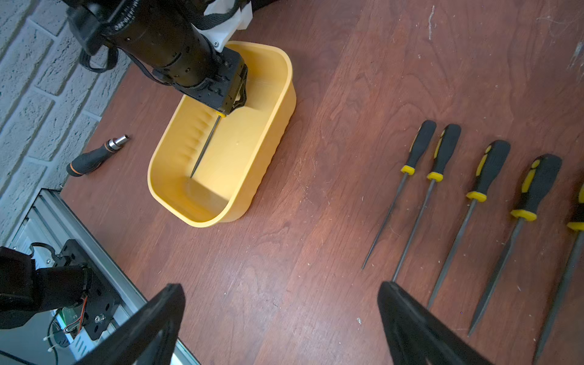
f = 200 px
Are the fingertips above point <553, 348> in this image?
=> yes
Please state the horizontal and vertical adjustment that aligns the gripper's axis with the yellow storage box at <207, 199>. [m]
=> left: 0.121 meters / down: 0.084 meters
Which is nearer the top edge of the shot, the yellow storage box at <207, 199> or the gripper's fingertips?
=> the yellow storage box at <207, 199>
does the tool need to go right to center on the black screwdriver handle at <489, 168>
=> yes
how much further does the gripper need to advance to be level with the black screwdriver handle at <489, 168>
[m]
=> ~0.127 meters
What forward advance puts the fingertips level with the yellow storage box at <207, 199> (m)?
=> ~0.214 meters
